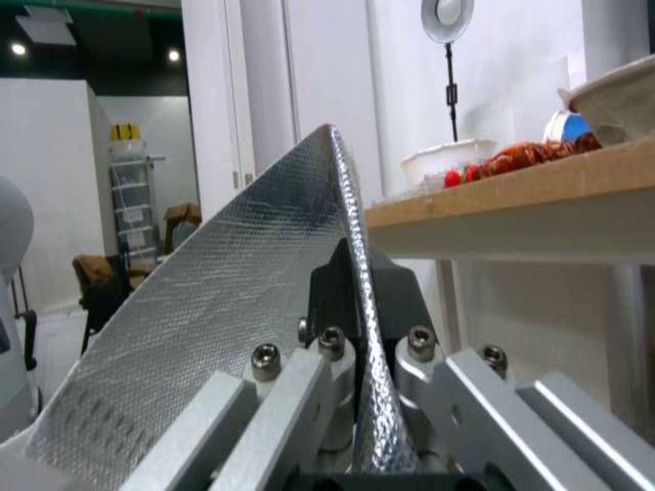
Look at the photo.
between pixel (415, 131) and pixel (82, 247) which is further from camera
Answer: pixel (82, 247)
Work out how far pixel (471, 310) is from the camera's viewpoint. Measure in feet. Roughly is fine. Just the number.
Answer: 4
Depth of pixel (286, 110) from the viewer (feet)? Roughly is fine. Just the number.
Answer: 5
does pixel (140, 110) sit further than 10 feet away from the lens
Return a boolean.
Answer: True
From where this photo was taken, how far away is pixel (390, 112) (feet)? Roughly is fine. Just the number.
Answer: 5
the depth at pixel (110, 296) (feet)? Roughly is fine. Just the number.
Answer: 7
